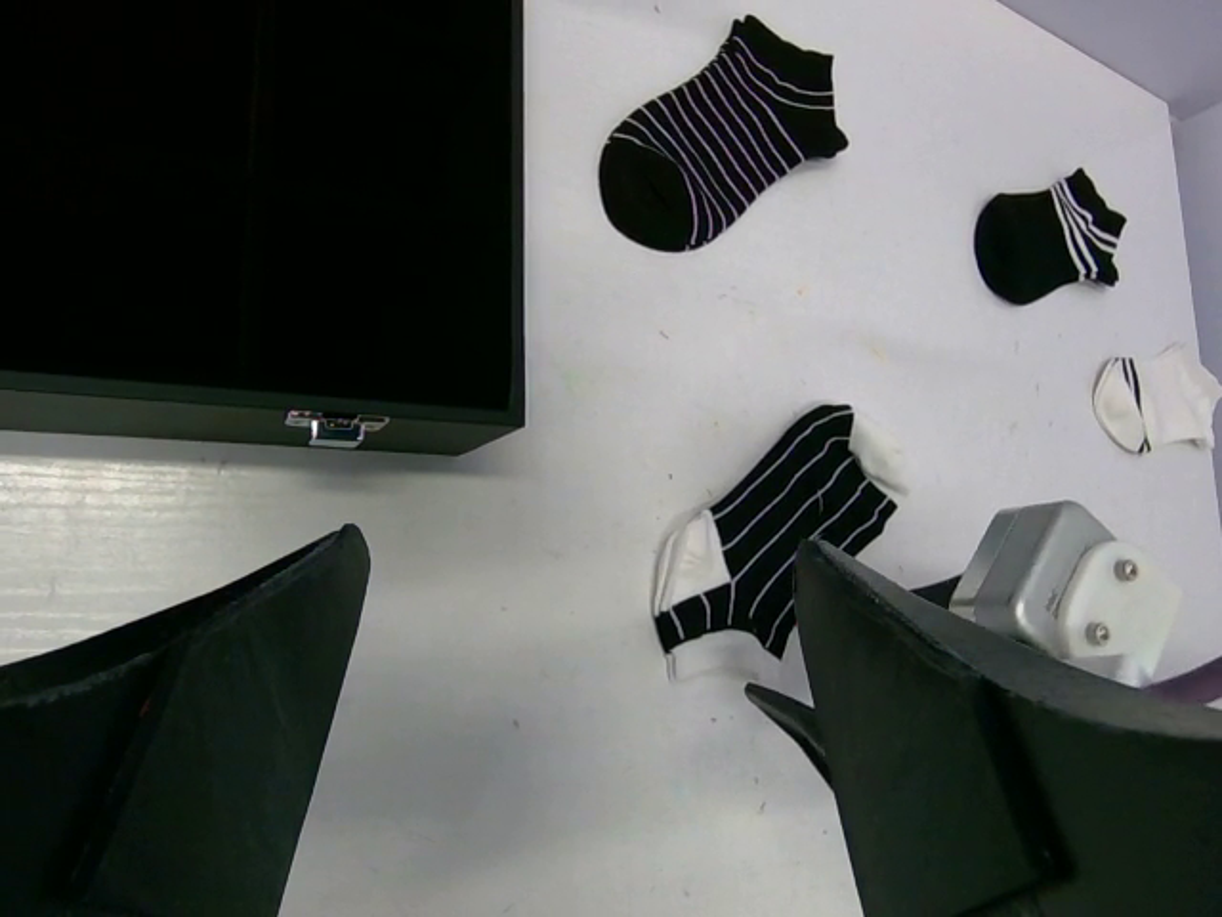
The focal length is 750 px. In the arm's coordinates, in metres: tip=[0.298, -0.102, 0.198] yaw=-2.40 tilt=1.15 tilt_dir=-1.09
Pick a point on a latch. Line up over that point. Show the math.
Latch: at (333, 430)
Spot straight below the gripper: (371, 583)
Error right in the picture ≈ -0.029 m
Error up in the picture ≈ 0.048 m
Picture right, in the arm's axes = (cos(yaw), sin(yaw)) = (cos(-2.40), sin(-2.40)) = (-0.737, -0.675)
Picture up, in the arm's axes = (-sin(yaw), cos(yaw)) = (0.675, -0.737)
Move = error right × picture right + error up × picture up = -0.029 × (-0.737, -0.675) + 0.048 × (0.675, -0.737) = (0.054, -0.016) m
Goal = tip + move = (0.298, -0.102) + (0.054, -0.016) = (0.352, -0.118) m
Length of the move = √(0.054² + (-0.016)²) = 0.056 m
Lined up before the move (within 0.02 m)? 0.056 ≥ 0.02, so no
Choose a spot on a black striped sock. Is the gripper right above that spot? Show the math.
Black striped sock: at (808, 491)
Spot straight below the gripper: (371, 583)
Error right in the picture ≈ 0.237 m
Error up in the picture ≈ 0.059 m
Picture right, in the arm's axes = (cos(yaw), sin(yaw)) = (cos(-2.40), sin(-2.40)) = (-0.737, -0.675)
Picture up, in the arm's axes = (-sin(yaw), cos(yaw)) = (0.675, -0.737)
Move = error right × picture right + error up × picture up = 0.237 × (-0.737, -0.675) + 0.059 × (0.675, -0.737) = (-0.135, -0.203) m
Goal = tip + move = (0.298, -0.102) + (-0.135, -0.203) = (0.163, -0.305) m
Length of the move = √((-0.135)² + (-0.203)²) = 0.244 m
Lined up (within 0.02 m)? 0.244 ≥ 0.02, so no
